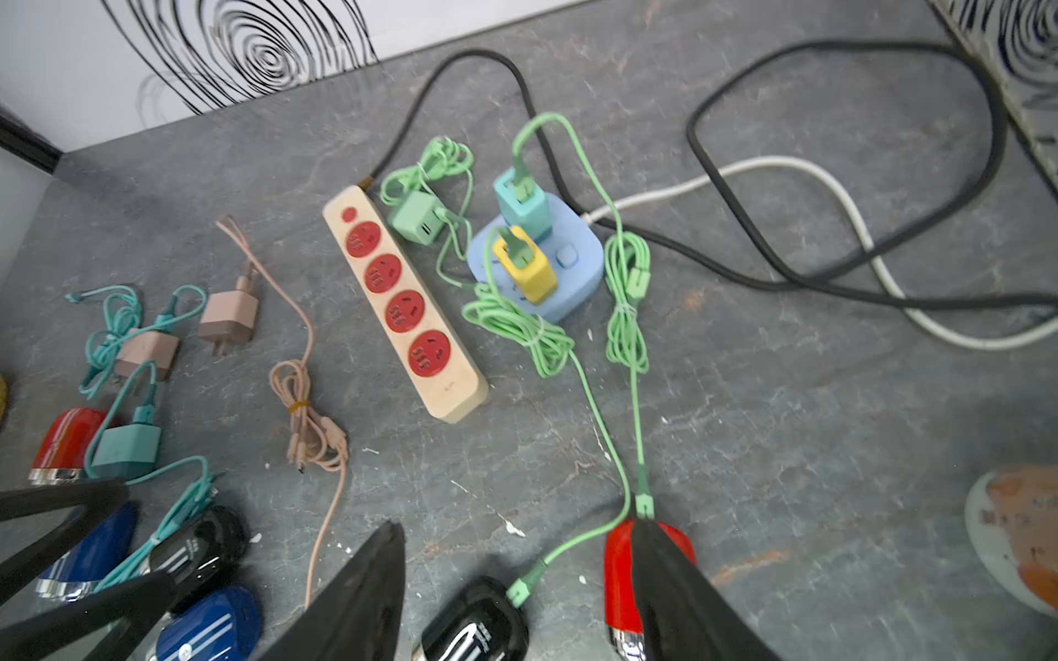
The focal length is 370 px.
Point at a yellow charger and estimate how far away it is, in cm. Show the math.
Pixel: (527, 266)
Endpoints: (503, 231), (549, 296)
Size in pixels = sqrt((549 - 503)^2 + (296 - 231)^2) = 80 px
Real size: about 5.5 cm
Distance = focal length * real size / size in pixels = 370 * 5.5 / 80 = 25.4 cm
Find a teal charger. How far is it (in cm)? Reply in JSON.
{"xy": [518, 206], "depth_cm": 27.2}
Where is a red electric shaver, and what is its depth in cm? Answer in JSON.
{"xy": [619, 578], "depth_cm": 22.4}
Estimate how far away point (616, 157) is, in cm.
35.9
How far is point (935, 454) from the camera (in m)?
0.233
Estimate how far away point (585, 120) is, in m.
0.381
